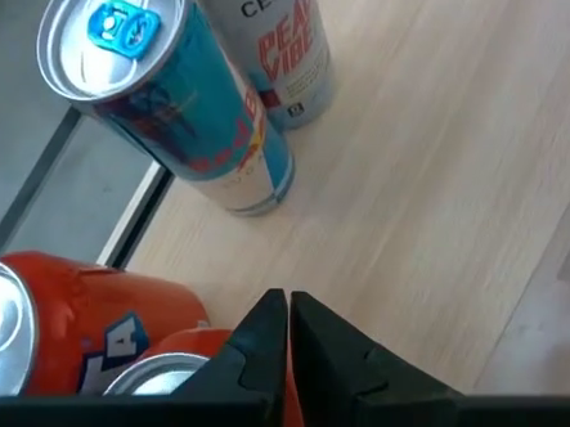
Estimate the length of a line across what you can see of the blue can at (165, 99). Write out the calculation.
Real size ≈ 4.5 cm
Endpoints: (136, 144), (214, 29)
Size in pixels = √((214 − 136)² + (144 − 29)²) = 139 px
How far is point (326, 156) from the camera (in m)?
0.232
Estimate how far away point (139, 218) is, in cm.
29.5
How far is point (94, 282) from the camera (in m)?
0.152
